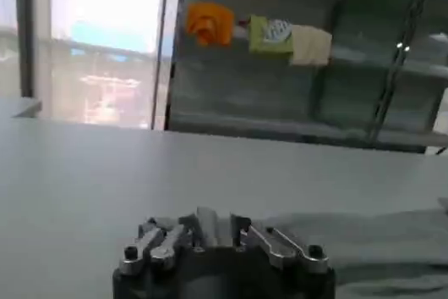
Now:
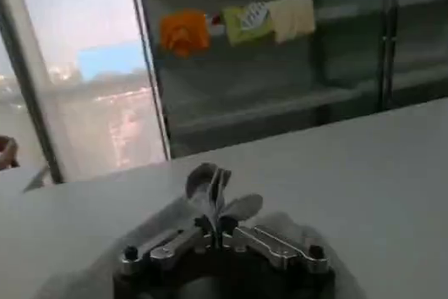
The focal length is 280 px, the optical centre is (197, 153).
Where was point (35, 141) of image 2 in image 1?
[17, 87]
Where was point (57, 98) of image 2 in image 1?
[52, 49]
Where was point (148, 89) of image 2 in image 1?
[151, 70]
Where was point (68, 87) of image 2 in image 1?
[68, 43]
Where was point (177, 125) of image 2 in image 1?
[177, 112]
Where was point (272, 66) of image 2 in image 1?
[275, 87]
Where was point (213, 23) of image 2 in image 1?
[238, 25]
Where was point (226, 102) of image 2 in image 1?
[225, 107]
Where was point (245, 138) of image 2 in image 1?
hidden
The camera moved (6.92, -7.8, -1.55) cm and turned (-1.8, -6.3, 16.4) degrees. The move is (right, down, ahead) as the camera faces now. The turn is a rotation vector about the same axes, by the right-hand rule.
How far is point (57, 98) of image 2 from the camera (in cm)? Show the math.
Match in image 1: (52, 49)
Lens distortion: small
Corrected for the turn = (52, 49) rotated by (1.8, 6.3, -16.4) degrees = (64, 84)
Parallax in y = 84 - 98 = -14 px
Pixels from centre = 84 - 153 = -69 px
Depth = (focal length * move down - pixels from centre * move ahead) / parallax = (280 * (-7.8) - (-69) * (-1.55)) / (-14) = (-2184 - 106.95) / (-14) = -2290.95 / (-14) = 163.6 cm
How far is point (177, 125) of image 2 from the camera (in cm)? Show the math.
Match in image 1: (177, 112)
Lens distortion: small
Corrected for the turn = (177, 112) rotated by (1.8, 6.3, -16.4) degrees = (195, 106)
Parallax in y = 106 - 125 = -19 px
Pixels from centre = 106 - 153 = -47 px
Depth = (focal length * move down - pixels from centre * move ahead) / parallax = (280 * (-7.8) - (-47) * (-1.55)) / (-19) = (-2184 - 72.85) / (-19) = -2256.85 / (-19) = 118.8 cm
